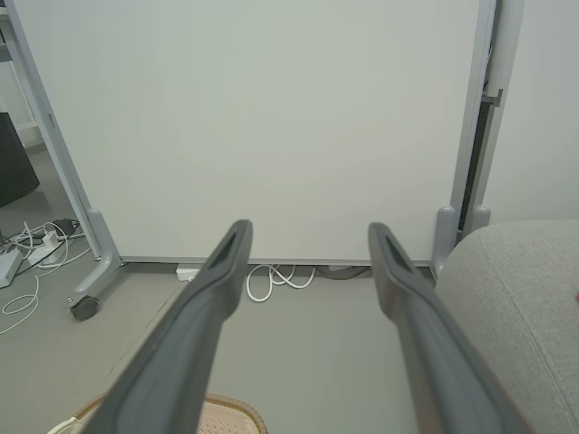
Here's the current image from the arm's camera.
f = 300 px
Operator: Judging from the image, how far is point (34, 99) from point (100, 333)? (in m) Just the number.
Robot: 0.599
Operator: From point (107, 125), how far is point (415, 30)? (in m) Just the number.
Robot: 0.716
Operator: Which is the closer of the two, point (16, 343) or point (332, 75)?
Robot: point (332, 75)
Operator: Give me the range from the camera to point (415, 30). (in m) Just the number.
Robot: 0.522
Operator: For this image, determine the depth of point (100, 333). (in m) Just the number.
Robot: 0.772
Operator: From where this photo was taken, how far away is point (34, 99)? (in m) Just the number.
Robot: 0.735
